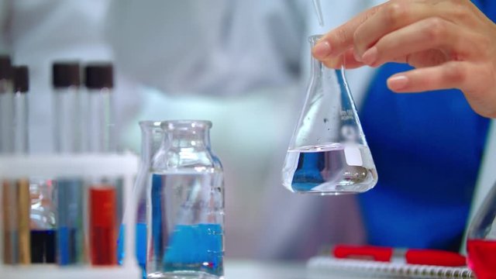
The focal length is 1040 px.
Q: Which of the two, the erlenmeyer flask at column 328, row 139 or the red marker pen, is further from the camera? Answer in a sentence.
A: The red marker pen is further away.
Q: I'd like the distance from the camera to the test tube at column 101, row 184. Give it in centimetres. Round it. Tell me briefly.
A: Close to 72 cm.
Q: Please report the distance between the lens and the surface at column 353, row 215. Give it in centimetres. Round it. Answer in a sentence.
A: The depth is 115 cm.
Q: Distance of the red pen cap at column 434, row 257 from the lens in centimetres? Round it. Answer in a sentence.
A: I'd estimate 85 cm.
